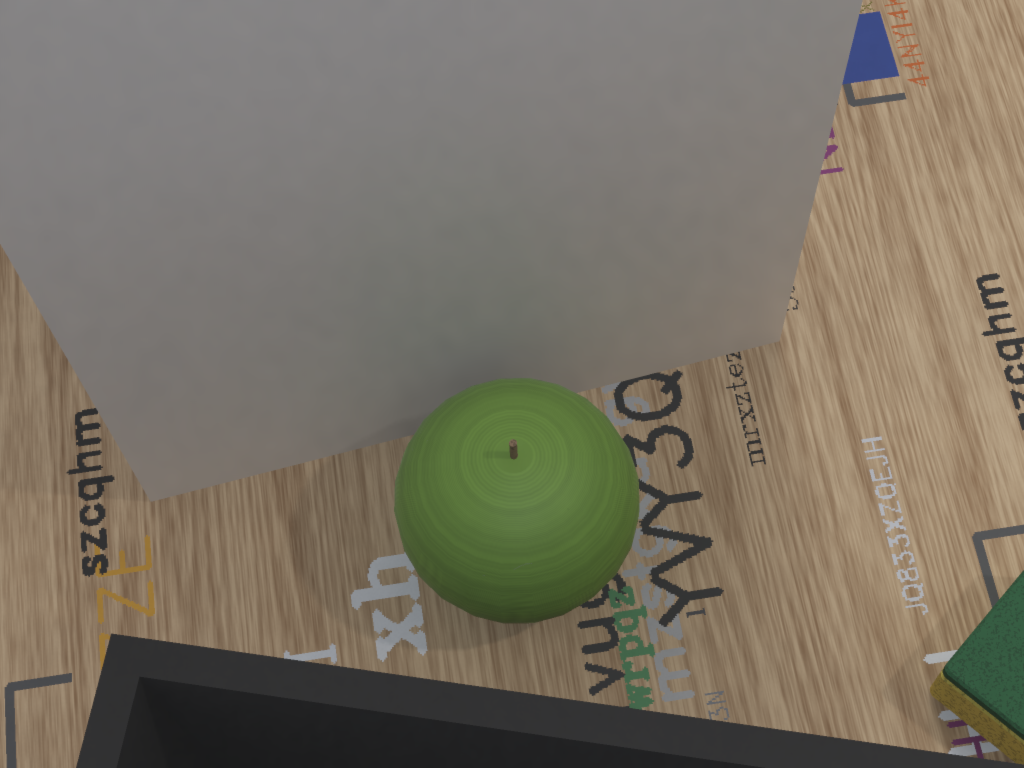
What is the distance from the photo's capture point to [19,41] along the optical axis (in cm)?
39.5

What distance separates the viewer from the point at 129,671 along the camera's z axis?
1.231ft

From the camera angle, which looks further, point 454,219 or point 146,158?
point 454,219

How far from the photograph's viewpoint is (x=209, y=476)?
0.625m

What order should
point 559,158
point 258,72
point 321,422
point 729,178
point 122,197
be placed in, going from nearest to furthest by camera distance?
point 258,72 < point 122,197 < point 559,158 < point 729,178 < point 321,422

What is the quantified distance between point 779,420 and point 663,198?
0.443 ft

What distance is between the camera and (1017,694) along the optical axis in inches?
22.12

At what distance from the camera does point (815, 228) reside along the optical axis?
67.2cm

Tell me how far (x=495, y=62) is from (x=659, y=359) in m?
0.210

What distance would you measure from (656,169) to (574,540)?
12.0 cm

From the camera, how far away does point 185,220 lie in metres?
0.477

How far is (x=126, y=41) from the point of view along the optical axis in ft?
1.328

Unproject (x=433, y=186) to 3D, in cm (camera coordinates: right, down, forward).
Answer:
(-2.2, -5.6, 49.4)

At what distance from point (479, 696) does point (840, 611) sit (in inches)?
10.44

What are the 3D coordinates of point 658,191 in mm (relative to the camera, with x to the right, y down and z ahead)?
(45, -59, 530)

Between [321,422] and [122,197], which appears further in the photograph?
[321,422]

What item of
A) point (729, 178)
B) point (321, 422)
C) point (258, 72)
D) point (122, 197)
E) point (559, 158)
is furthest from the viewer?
point (321, 422)

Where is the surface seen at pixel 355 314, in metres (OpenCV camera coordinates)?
(-0.049, -0.022, 0.548)

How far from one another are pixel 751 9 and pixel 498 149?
8.0 centimetres

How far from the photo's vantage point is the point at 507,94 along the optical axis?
46.4 centimetres

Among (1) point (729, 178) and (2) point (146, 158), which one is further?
(1) point (729, 178)

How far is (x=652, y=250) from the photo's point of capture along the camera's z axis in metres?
0.562

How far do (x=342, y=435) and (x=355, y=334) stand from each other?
0.242 ft
